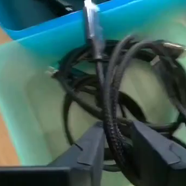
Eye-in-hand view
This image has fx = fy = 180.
camera image wise should i go up or down to be aiming at the silver plug @ (90, 22) up
How far does the silver plug @ (90, 22) sit to either side of the jaws (meters)? No need to be exact. Positive means right. -0.02
Estimate how much forward motion is left before the fingertips draw level with the silver plug @ (90, 22). Answer in meters. No need to be exact. 0.05
